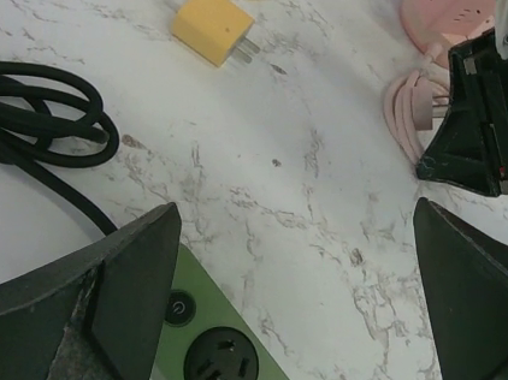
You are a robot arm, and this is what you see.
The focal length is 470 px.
Operator: To crop this photo so the yellow plug is cut out but the pink socket block at (444, 12) stays in, which side should be trimmed: left or right? Answer in JSON.
Robot: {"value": "left"}
Operator: Does a push to the right in the image carry the yellow plug toward or away from the pink socket block at (444, 12)? Answer in JSON.
Robot: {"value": "toward"}
